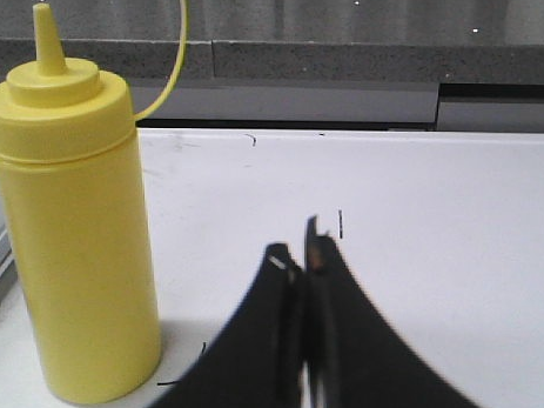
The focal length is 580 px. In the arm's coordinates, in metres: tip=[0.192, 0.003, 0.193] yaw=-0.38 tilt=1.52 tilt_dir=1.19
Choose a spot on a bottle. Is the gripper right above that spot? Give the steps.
Bottle: pixel (72, 246)
Spot straight below the gripper: below the picture
Error right in the picture: about -0.104 m
Error up in the picture: about 0.120 m
Picture right, in the arm's axes = (cos(yaw), sin(yaw)) = (cos(-0.38), sin(-0.38)) = (0.929, -0.371)
Picture up, in the arm's axes = (-sin(yaw), cos(yaw)) = (0.371, 0.929)
Move = error right * picture right + error up * picture up = -0.104 * (0.929, -0.371) + 0.120 * (0.371, 0.929) = (-0.052, 0.150) m
New position = tip + move = (0.192, 0.003) + (-0.052, 0.150) = (0.140, 0.153) m
Length of the move = sqrt((-0.052)^2 + 0.150^2) = 0.159 m
Lined up (within 0.02 m)? 0.159 >= 0.02, so no
